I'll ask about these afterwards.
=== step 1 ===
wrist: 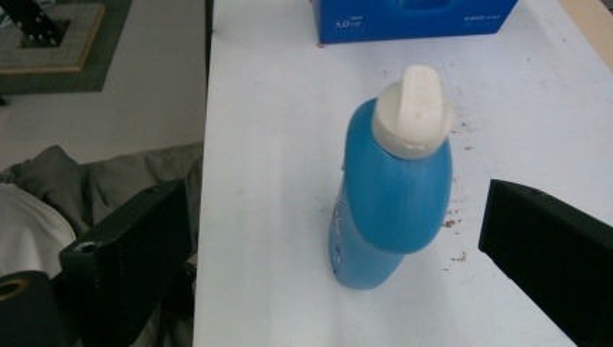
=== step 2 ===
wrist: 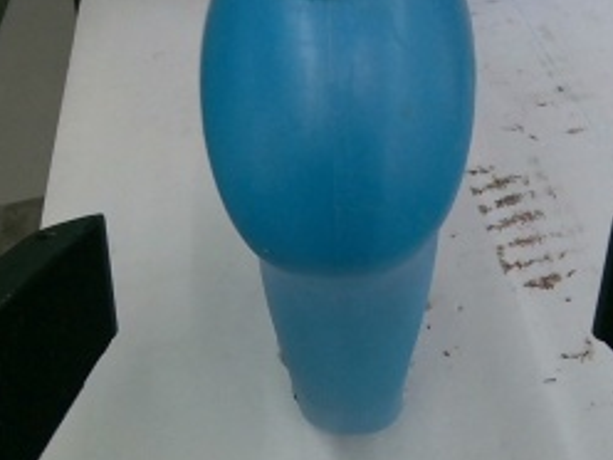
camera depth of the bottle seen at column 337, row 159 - 87 mm.
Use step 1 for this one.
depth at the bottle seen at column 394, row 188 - 136 mm.
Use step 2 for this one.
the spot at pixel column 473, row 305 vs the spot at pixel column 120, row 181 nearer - The spot at pixel column 473, row 305.
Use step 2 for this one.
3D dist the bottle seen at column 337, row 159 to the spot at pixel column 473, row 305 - 172 mm.
